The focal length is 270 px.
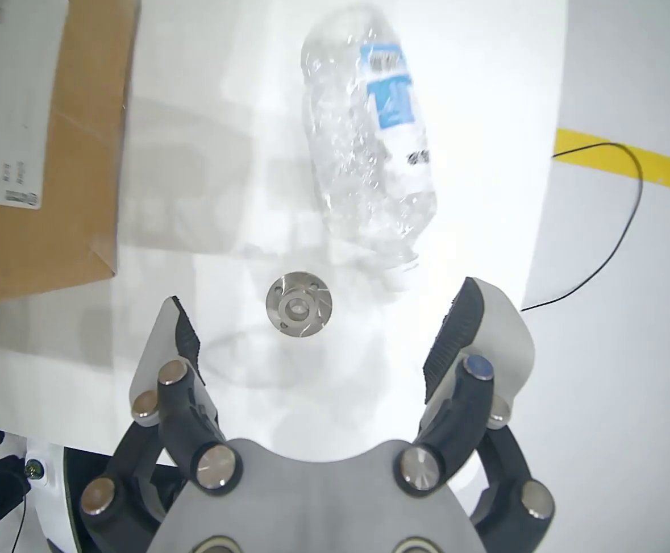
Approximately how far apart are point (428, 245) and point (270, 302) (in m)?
0.144

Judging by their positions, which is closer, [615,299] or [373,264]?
[373,264]

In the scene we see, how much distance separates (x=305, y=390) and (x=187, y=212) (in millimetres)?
187

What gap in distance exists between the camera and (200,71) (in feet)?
0.685

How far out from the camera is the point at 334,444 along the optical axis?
268 mm

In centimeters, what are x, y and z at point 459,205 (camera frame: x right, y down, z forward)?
(10.4, -5.8, 23.1)

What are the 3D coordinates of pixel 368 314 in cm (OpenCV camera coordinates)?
(2.9, 3.6, 24.7)

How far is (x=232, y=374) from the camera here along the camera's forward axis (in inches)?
10.05

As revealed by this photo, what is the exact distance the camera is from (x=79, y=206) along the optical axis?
194 mm

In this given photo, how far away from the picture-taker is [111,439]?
268 millimetres

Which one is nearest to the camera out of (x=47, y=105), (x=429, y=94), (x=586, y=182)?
(x=47, y=105)

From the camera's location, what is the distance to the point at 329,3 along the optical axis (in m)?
0.201

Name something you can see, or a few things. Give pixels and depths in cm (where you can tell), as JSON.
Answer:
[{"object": "clear bottle", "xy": [365, 145]}, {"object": "black cable", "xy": [639, 196]}, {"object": "round metal flange", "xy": [299, 303], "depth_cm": 24.1}]

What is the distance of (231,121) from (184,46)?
71mm

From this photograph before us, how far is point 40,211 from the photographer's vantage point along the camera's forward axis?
16.3 cm

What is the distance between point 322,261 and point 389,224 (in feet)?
0.225

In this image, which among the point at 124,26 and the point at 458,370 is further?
the point at 124,26

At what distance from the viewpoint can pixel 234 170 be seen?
0.223m
